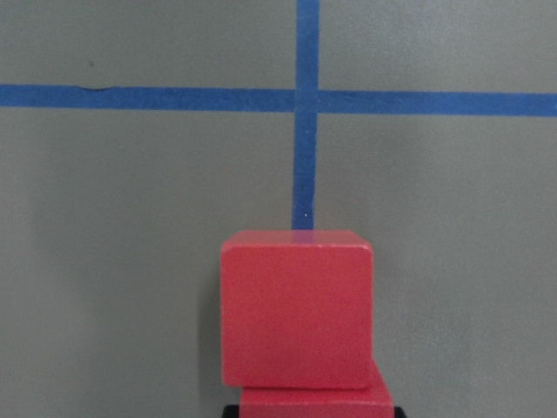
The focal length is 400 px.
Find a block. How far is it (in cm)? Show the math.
Location: (297, 286)
Edge pixels: (222, 310), (371, 310)
Span in the image = 371 - 222 = 149 px
Actual span ≈ 4.9 cm
Depth = focal length * actual span / span in the image = 400 * 4.9 / 149 = 13.2 cm
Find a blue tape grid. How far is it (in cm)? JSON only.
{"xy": [306, 100], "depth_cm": 17.9}
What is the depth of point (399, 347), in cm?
18.5
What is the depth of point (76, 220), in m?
0.188
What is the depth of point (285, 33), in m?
0.177
